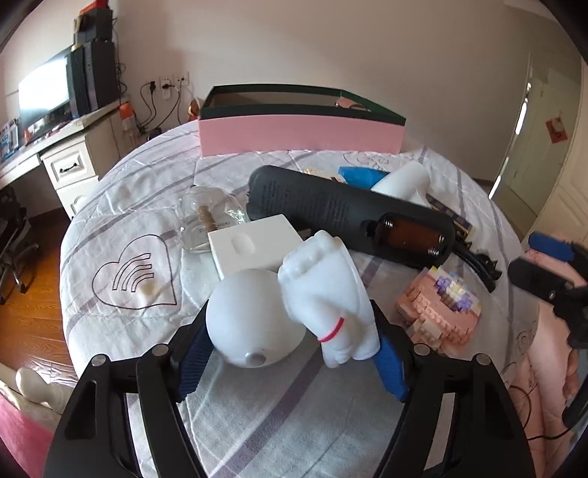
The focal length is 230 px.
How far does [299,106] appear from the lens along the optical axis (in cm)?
24.1

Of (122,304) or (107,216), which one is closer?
(122,304)

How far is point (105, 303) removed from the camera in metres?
0.104

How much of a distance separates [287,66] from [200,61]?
49.3 cm

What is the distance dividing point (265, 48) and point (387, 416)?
1.451 meters

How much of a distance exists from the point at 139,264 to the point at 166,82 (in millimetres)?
1338

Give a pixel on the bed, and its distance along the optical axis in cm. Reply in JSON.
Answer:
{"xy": [256, 427], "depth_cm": 7.3}

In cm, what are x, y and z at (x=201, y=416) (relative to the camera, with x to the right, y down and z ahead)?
(-4.0, 7.8, 7.3)

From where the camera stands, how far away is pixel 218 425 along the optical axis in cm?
7.1

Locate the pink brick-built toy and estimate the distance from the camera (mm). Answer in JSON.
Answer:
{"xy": [436, 315], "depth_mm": 97}

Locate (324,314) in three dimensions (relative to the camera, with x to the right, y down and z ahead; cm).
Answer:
(1.1, 2.6, 7.7)

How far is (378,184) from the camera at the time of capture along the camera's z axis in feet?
0.513

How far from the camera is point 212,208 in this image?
0.534 ft

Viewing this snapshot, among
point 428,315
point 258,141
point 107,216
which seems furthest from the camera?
point 258,141

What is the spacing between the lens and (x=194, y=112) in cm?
101.3

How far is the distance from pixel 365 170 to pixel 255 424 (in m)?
0.224

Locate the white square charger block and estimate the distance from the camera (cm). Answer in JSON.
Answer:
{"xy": [256, 248], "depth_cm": 12.3}

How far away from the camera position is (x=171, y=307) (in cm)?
11.1

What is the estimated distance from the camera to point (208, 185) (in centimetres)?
20.1

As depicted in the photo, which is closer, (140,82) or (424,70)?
(140,82)
